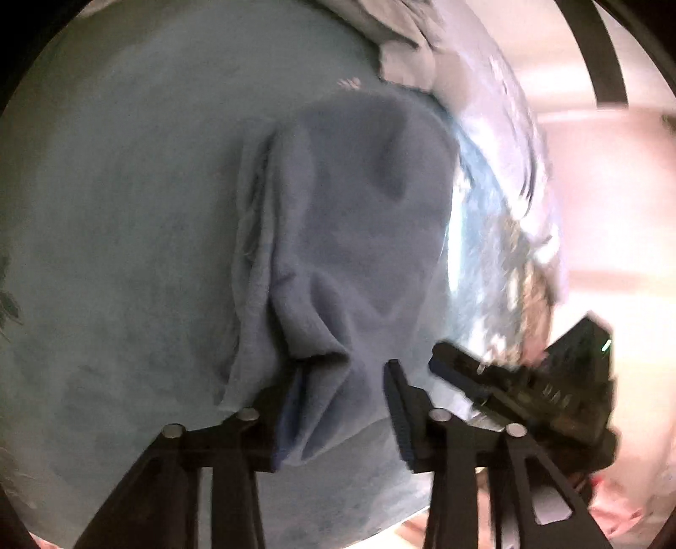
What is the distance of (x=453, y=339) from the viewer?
298mm

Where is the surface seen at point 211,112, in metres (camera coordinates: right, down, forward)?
(-0.079, -0.110, 0.119)

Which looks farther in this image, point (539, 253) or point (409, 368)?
point (539, 253)

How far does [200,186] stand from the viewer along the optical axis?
124mm

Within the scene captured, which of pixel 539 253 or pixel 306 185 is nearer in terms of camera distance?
pixel 306 185

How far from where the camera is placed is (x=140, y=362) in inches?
4.31

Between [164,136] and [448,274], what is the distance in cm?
29.4

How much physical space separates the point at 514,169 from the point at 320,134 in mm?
478

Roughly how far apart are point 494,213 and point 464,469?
1.415 feet

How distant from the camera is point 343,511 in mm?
213

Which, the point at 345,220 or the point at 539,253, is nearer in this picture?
the point at 345,220

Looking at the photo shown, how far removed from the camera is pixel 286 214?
127 millimetres

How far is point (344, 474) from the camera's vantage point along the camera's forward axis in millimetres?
206

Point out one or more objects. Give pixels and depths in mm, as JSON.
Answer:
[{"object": "teal patterned bedspread", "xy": [127, 211], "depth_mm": 100}, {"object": "blue cloth", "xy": [355, 237], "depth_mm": 153}]

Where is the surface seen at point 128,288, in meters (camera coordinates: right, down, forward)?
(-0.111, -0.001, 0.105)

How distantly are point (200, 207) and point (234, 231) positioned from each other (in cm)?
2.5

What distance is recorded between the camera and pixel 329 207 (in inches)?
5.67

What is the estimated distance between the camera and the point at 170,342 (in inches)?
4.75
